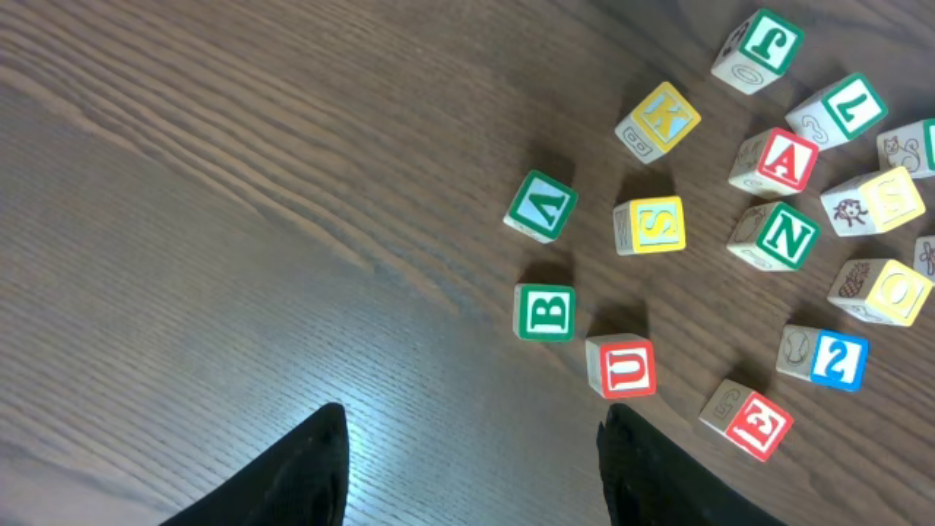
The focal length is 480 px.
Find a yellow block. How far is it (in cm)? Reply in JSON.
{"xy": [666, 117], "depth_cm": 26.4}
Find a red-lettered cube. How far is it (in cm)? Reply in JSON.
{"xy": [621, 360], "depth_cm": 26.1}
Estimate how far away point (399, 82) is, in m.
0.292
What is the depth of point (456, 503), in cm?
28.8
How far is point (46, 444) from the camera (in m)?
0.284
